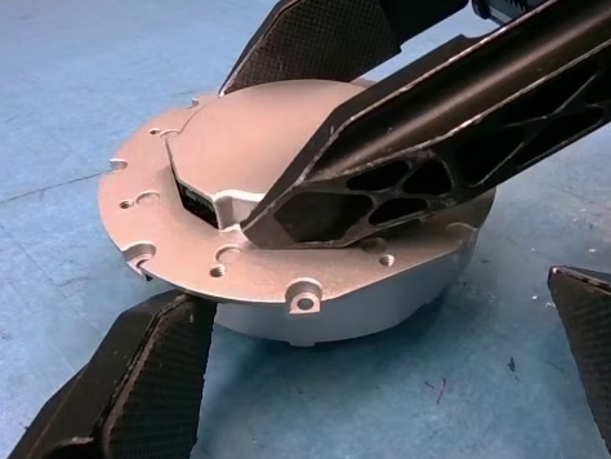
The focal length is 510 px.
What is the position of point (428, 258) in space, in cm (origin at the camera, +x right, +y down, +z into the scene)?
(2.5, 0.6, 10.1)

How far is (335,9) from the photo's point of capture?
0.127 meters

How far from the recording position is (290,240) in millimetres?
100

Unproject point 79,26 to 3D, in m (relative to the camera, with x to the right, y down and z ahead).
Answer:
(-0.145, -0.131, 0.330)

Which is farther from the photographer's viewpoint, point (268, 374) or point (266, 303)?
point (268, 374)

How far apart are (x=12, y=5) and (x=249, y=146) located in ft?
1.148

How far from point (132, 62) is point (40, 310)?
7.16 inches

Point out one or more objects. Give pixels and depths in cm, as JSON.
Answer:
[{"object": "lid", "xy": [252, 147], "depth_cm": 11.3}]

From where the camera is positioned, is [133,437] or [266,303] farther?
[266,303]

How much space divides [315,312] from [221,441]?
0.037m

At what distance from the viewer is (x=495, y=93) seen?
0.253 feet

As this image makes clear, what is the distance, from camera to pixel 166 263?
0.099 m

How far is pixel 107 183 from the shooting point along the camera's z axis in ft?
0.391

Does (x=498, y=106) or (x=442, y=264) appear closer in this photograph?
(x=498, y=106)

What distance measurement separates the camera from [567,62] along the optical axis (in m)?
0.075

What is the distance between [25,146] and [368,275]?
17.2cm

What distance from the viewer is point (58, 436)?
0.062 m

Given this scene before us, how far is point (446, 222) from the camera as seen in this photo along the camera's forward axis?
0.357 feet
